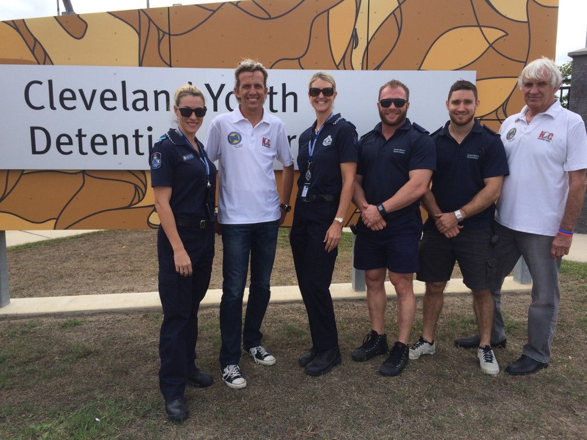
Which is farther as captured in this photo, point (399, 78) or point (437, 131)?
point (399, 78)

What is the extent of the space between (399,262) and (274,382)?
1.20 meters

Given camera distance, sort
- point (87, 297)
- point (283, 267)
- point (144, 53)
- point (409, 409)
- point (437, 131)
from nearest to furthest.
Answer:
point (409, 409) → point (437, 131) → point (144, 53) → point (87, 297) → point (283, 267)

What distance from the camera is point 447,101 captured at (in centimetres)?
303

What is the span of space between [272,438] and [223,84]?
289 cm

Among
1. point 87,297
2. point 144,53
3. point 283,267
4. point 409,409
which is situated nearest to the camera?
point 409,409

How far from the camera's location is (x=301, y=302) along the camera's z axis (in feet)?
15.2

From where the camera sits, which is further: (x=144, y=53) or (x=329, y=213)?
(x=144, y=53)

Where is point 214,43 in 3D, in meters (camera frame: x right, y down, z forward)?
(-0.70, -1.58, 3.90)

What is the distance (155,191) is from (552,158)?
8.29ft

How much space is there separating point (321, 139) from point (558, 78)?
1.61 meters

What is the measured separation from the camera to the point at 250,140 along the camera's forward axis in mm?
2928

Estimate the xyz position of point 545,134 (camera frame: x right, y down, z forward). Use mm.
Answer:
(1657, -560, 2871)

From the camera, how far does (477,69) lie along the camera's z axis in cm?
411

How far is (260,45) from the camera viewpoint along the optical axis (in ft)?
12.9

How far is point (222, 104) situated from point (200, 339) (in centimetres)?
208

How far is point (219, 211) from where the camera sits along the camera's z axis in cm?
298

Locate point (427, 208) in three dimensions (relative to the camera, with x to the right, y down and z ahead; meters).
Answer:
(0.96, -0.08, 3.13)

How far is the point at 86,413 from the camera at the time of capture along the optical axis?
2648 mm

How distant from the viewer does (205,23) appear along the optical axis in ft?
12.7

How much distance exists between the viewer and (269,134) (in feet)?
9.89

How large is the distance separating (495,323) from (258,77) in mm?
2653

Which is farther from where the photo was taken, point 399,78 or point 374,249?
point 399,78
